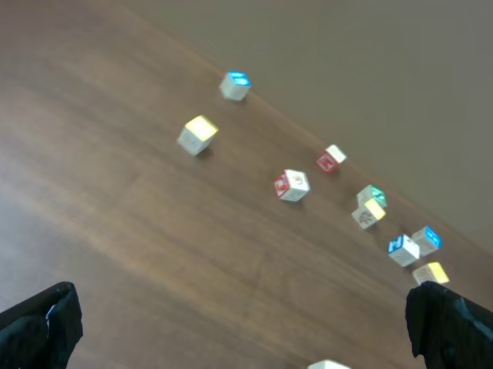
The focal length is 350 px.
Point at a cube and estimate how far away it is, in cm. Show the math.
Position in the image: (198, 133)
Edge pixels: (183, 148), (210, 121)
Apparent span = √((210 - 183)² + (148 - 121)²) = 38 px
Physical span ≈ 4.7 cm
Depth = focal length × physical span / apparent span = 350 × 4.7 / 38 = 43.3 cm
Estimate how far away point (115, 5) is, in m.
0.54
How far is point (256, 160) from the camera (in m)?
0.48
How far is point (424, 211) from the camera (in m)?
0.64
